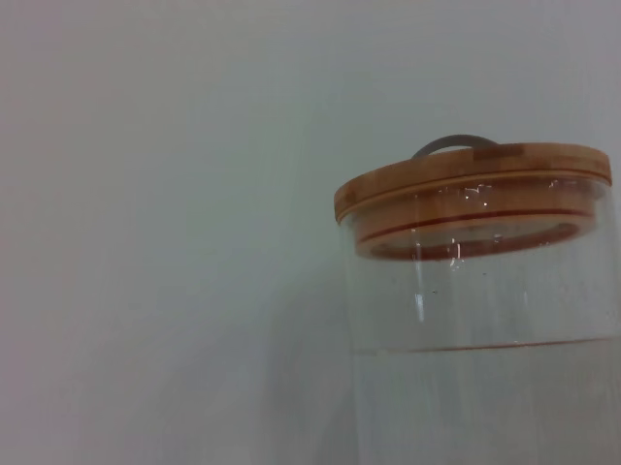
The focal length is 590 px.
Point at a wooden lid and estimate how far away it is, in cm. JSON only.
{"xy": [503, 160], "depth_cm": 26.8}
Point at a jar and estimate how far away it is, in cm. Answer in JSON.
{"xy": [481, 262], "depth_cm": 30.7}
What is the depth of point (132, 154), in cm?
44.4
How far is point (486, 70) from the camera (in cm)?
49.2
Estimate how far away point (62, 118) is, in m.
0.447
